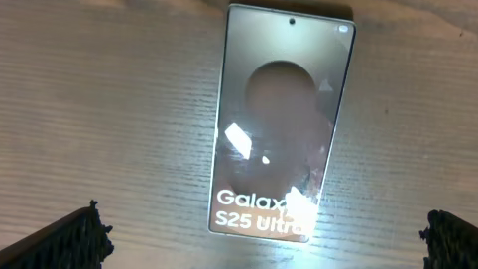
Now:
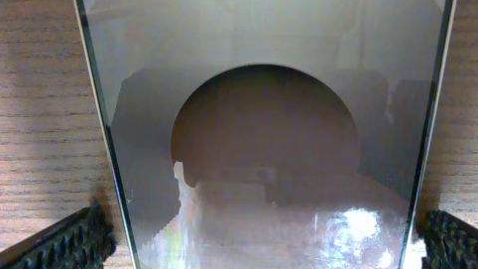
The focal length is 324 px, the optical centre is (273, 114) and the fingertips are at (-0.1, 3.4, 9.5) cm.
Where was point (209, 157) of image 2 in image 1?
[257, 94]
